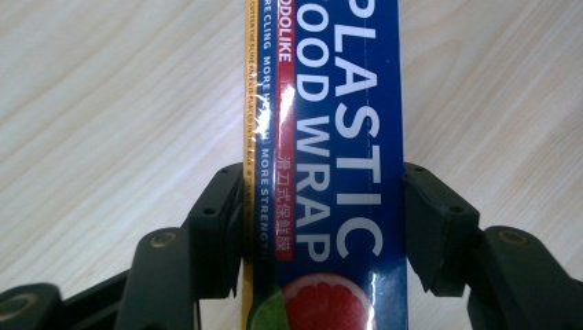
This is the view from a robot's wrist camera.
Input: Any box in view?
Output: yes
